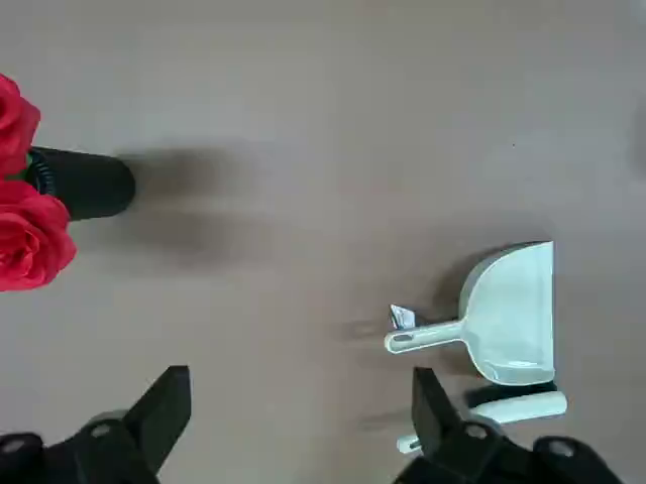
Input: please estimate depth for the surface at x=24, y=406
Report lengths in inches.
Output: 27.2
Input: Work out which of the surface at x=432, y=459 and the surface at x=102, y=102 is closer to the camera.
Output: surface at x=432, y=459
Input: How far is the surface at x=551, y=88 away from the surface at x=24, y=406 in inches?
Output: 40.6
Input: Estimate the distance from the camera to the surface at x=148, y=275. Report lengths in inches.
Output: 25.6
